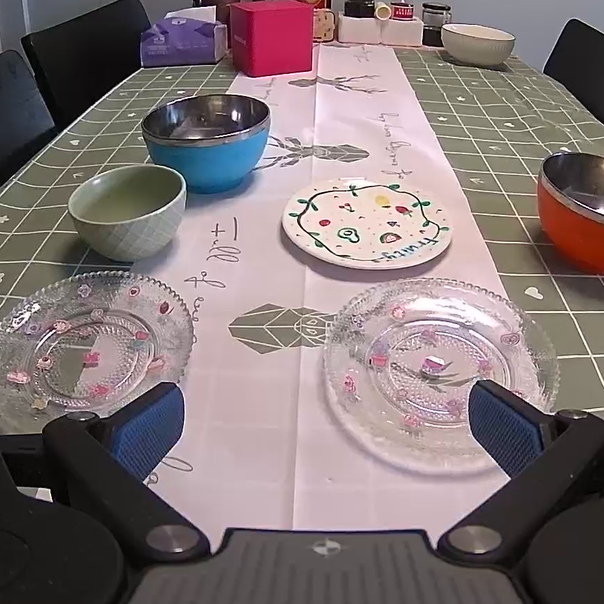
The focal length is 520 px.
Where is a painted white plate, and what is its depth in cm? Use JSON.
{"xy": [365, 220], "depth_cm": 44.9}
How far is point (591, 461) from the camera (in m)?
0.080
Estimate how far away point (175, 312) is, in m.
0.348
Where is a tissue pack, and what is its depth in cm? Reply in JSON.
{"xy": [182, 41], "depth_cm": 86.6}
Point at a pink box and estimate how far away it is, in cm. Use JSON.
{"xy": [270, 35], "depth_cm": 79.3}
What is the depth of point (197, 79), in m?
0.821
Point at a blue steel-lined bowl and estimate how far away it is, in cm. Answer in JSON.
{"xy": [206, 140], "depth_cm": 43.5}
